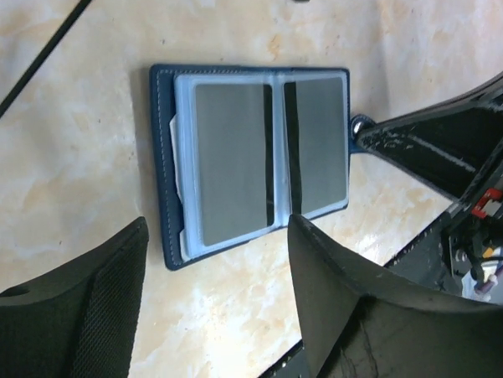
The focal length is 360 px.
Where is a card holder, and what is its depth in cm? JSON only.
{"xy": [242, 117], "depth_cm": 20.0}
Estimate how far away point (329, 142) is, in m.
0.24
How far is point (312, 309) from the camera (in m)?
0.11
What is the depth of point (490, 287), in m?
0.46
